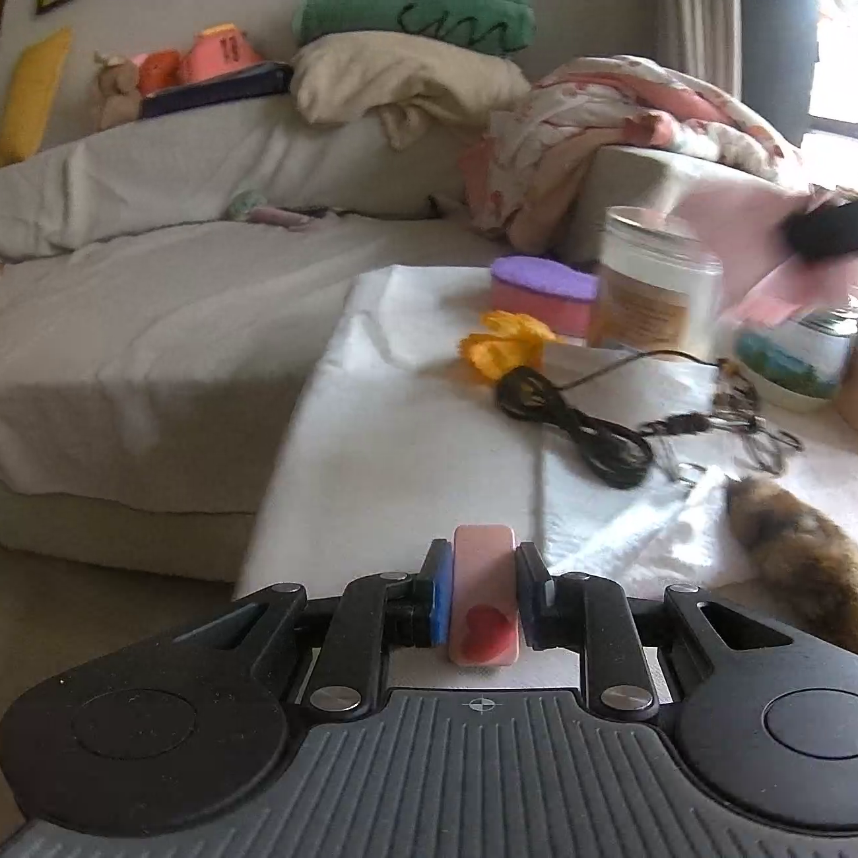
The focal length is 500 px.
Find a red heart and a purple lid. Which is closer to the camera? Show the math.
Red heart: pixel (491, 633), depth ≈ 11.2 cm
Purple lid: pixel (528, 272), depth ≈ 35.5 cm
Compare the depths: 11.2 < 35.5
Answer: red heart
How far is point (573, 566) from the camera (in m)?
0.177
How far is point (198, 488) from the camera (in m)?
0.510
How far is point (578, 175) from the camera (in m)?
0.605
